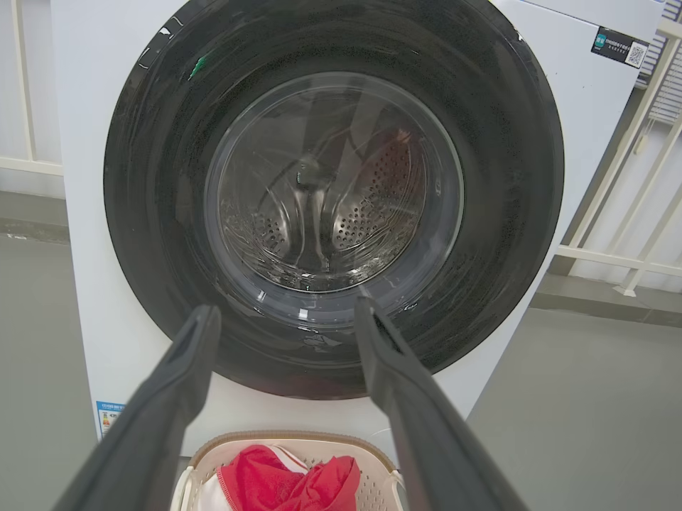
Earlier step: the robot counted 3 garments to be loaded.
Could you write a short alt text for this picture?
A gripper reaches toward a front-loading washing machine with a basket of laundry below it.
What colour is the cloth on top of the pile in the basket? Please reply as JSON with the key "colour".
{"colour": "red"}
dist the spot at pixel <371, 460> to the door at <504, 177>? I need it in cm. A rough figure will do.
About 40 centimeters.
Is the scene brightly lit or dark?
Brightly lit
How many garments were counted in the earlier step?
3 garments
